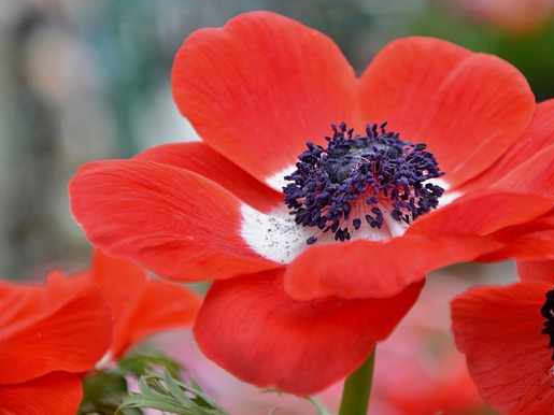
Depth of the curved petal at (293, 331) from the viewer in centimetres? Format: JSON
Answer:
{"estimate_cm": 20.7}
